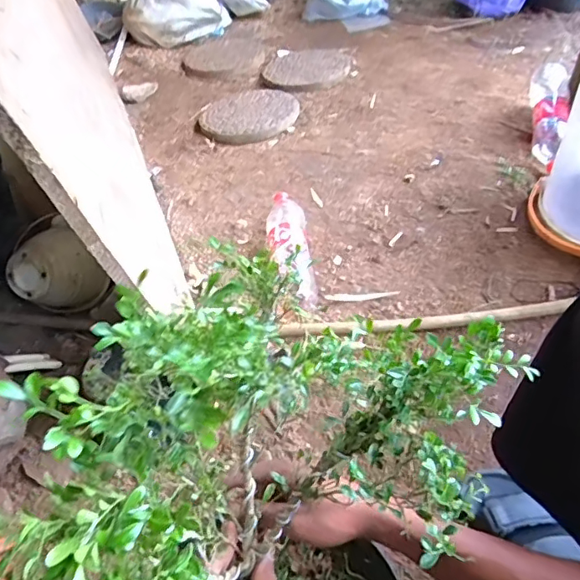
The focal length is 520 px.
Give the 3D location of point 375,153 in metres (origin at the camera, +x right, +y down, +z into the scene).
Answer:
(0.227, -0.362, 1.365)

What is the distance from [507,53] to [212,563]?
1856mm

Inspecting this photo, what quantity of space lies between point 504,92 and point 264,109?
28.04 inches

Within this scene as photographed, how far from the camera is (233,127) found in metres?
1.503

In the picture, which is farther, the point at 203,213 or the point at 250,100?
the point at 250,100

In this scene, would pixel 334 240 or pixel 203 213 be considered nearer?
pixel 334 240

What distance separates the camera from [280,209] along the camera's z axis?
1164mm

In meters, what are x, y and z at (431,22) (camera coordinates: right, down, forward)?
(0.568, -1.076, 2.042)

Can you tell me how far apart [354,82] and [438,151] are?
535 millimetres

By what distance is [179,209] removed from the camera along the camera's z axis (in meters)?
1.314

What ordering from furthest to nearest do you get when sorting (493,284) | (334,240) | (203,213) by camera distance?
(203,213), (334,240), (493,284)

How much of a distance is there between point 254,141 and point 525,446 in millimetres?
1161

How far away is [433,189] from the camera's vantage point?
1207 millimetres

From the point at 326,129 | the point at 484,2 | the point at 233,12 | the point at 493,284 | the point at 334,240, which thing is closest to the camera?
the point at 493,284

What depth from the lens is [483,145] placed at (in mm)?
1291

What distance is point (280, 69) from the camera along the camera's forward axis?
70.66 inches

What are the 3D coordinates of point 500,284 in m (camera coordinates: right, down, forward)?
(0.410, -0.012, 1.004)

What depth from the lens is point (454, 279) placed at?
40.53 inches

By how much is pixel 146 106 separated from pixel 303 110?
584 millimetres

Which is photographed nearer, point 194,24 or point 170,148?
point 170,148

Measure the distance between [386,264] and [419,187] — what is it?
24.3 cm

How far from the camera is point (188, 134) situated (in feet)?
5.186

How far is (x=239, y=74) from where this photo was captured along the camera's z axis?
186.7 cm
